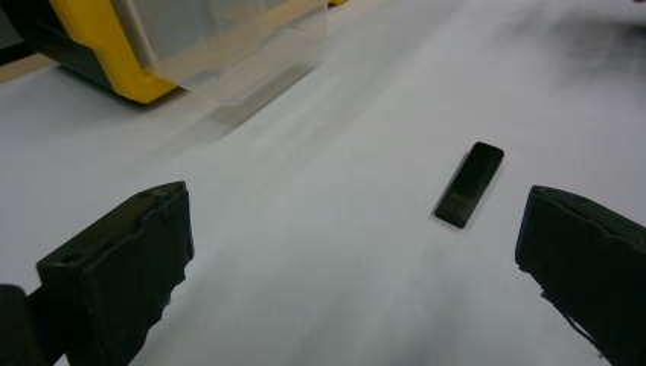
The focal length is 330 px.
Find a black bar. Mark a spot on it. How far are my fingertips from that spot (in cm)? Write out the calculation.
Where the fingertips would meet: at (351, 205), depth ~ 11.4 cm
Black bar: at (470, 185), depth ~ 17.9 cm
Forward = object depth - fingertip depth = 17.9 - 11.4 = 6.5 cm
Right of the fingertips ~ 7.0 cm
Down from the fingertips ~ -0.6 cm
Distance = sqrt(forward**2 + right**2 + down**2) = sqrt(6.5**2 + 7.0**2 + (-0.6)**2) = 9.6 cm
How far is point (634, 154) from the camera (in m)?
0.204
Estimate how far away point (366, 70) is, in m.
0.281
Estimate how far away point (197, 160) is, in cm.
20.6
